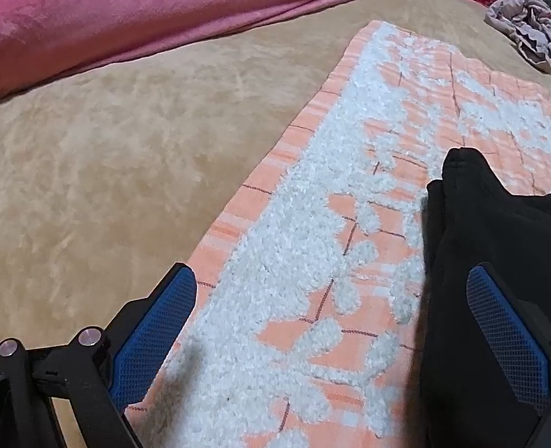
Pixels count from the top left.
Question: Could you check if the surface at (x=442, y=62) is closer to the camera than 700 mm? (yes/no)
Answer: yes

Question: What depth would a depth sensor at the camera report for the orange-white blanket at (x=330, y=211)?
Answer: around 219 mm

Question: I need to know: is the surface at (x=231, y=207) nearer the camera than the surface at (x=439, y=445) is? (yes/no)
Answer: no

Question: Find the depth of the surface at (x=243, y=247).
Answer: around 196 mm

Question: the camera and the surface at (x=152, y=227) more than 470 mm apart? (yes/no)
Answer: no

Question: Do you think the surface at (x=384, y=56) or the surface at (x=545, y=296) is closer to the camera?
Answer: the surface at (x=545, y=296)

Question: From the orange-white blanket at (x=330, y=211), how far is the surface at (x=384, y=56)?
Answer: around 307 mm

